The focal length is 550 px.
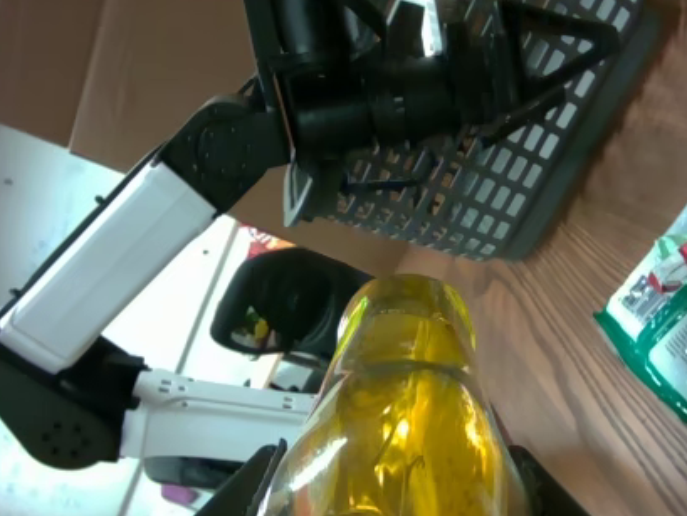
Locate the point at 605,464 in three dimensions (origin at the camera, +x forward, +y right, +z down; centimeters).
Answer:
(41.6, 21.3, 16.8)

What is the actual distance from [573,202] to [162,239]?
430 mm

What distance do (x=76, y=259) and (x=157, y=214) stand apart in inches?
2.49

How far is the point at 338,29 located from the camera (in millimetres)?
352

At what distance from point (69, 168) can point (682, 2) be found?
2581mm

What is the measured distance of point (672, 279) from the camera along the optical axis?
0.35 meters

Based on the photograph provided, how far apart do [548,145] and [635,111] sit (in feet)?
0.30

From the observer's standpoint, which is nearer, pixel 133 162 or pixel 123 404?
pixel 123 404

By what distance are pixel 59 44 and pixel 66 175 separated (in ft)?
6.07

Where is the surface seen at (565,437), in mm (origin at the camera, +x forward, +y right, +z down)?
(469, 201, 162)

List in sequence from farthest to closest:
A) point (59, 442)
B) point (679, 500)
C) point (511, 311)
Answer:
point (511, 311) > point (59, 442) > point (679, 500)

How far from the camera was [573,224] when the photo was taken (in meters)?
0.57

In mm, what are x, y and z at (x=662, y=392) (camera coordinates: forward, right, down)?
(369, 231, 97)

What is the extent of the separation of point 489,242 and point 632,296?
20.6 cm

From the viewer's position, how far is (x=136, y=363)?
472 mm

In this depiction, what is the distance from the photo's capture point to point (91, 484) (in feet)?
10.19

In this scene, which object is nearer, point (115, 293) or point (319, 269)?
point (115, 293)

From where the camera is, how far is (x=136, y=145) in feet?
3.20

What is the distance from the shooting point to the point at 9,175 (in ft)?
8.35

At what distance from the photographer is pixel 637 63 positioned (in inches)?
21.77

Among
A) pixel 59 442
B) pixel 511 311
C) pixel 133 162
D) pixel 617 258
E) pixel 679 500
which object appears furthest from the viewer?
pixel 133 162

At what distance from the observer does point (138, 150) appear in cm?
97.8
